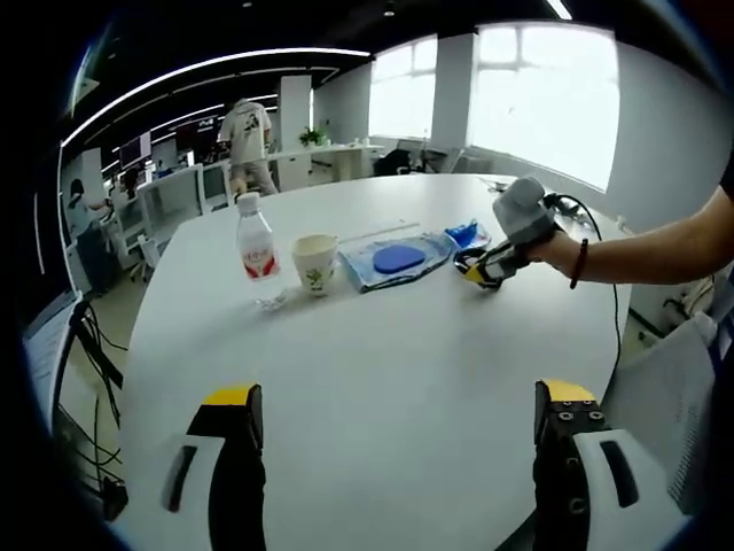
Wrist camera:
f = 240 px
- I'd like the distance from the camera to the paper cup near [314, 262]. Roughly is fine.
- approx. 13in
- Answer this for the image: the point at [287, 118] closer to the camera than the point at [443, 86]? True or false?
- false
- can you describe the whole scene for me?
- it's an office with a big white table in front, holding a few everyday items like a drink bottle, a cup and some blue packaging. an arm reaches in from the right with a handheld gripper device, and two gripper fingers show at the bottom. people, desks and bright windows are in the background.
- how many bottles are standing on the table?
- there is one bottle on the table.
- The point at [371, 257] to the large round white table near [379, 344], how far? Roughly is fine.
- approx. 8in
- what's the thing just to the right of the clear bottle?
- a paper cup
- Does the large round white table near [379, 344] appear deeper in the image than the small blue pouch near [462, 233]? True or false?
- false
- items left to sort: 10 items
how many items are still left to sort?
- there are 10 items left to sort.
